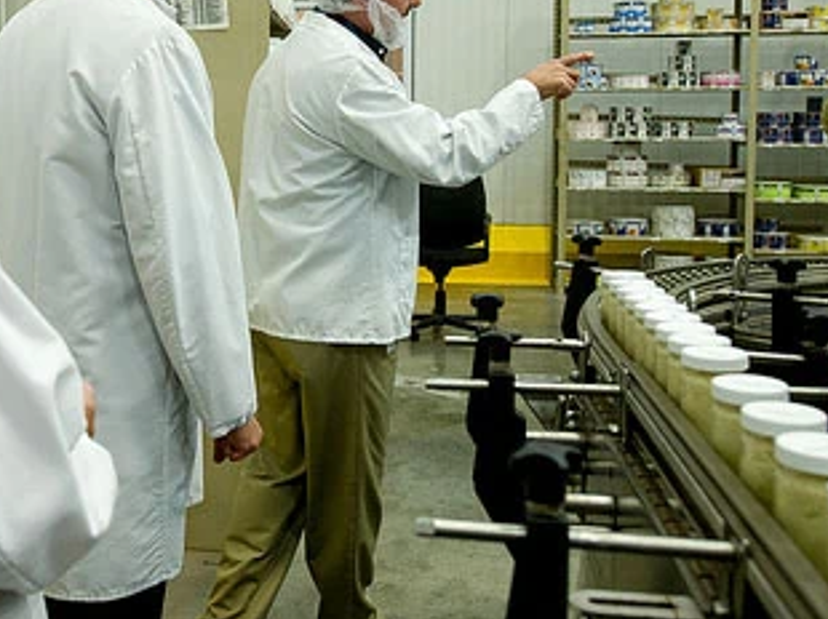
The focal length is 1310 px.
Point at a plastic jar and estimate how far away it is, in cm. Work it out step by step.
Location: (813, 484)
Edge pixels: (799, 548), (823, 433)
Apparent size = √((823 - 799)² + (548 - 433)²) = 117 px
Physical size ≈ 11.3 cm
Depth = focal length × physical size / apparent size = 1310 × 11.3 / 117 = 126.5 cm
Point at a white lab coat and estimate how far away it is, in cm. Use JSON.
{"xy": [121, 241], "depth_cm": 195.8}
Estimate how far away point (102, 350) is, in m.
1.950
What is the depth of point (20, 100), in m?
1.966
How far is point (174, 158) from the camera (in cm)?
190.1
